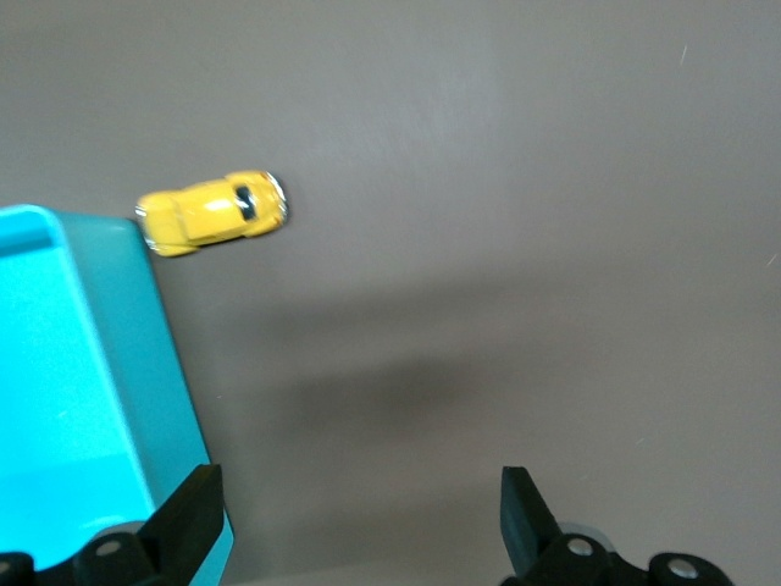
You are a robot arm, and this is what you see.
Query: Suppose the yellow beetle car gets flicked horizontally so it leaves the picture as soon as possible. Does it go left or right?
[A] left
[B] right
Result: A
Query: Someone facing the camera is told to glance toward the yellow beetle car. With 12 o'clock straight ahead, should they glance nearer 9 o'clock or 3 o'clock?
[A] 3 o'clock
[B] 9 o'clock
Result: A
